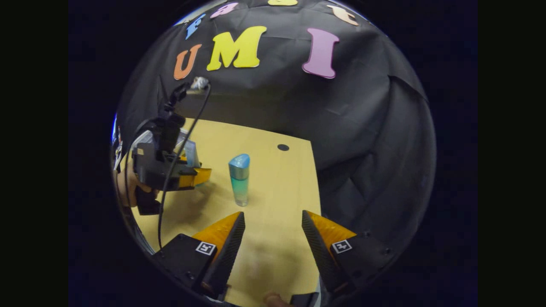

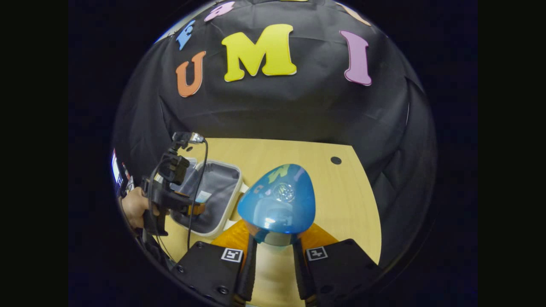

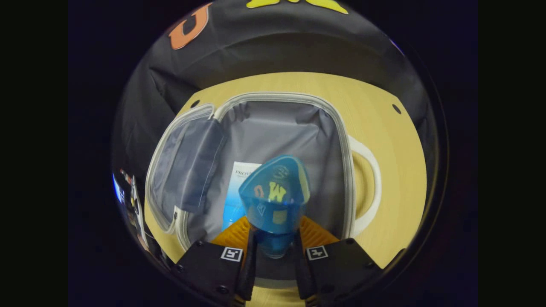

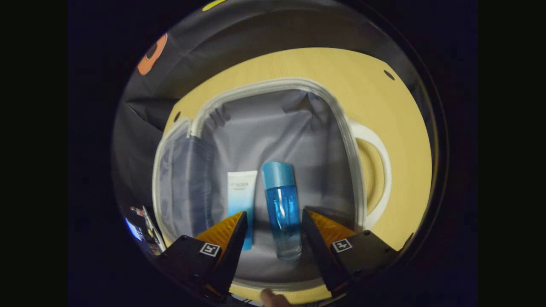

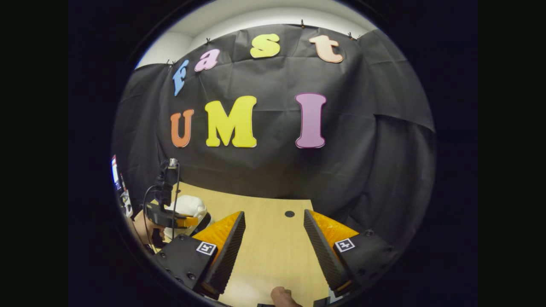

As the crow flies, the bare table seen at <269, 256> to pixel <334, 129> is 29in.
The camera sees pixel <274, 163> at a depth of 30in.
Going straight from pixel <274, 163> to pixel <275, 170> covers 2in.
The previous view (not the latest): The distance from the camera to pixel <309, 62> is 10in.
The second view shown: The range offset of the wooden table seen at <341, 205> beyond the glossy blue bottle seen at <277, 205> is 12in.
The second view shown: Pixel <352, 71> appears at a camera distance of 16in.
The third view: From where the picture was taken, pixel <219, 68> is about 14in away.
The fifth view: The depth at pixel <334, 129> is 27in.
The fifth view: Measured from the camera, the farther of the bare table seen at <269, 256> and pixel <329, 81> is pixel <329, 81>.
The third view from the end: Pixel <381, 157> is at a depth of 9in.
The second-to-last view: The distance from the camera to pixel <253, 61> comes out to 13in.
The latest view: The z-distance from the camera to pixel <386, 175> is 25in.
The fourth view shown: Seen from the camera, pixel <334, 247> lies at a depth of 3in.
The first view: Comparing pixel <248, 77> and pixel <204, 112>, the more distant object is pixel <204, 112>.
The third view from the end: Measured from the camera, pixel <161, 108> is 15in away.
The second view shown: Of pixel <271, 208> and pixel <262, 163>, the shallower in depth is pixel <271, 208>.
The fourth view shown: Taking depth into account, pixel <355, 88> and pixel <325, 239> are 12in apart.
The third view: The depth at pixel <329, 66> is 15in.
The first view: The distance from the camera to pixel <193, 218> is 11in.
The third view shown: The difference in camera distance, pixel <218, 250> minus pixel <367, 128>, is -8in.
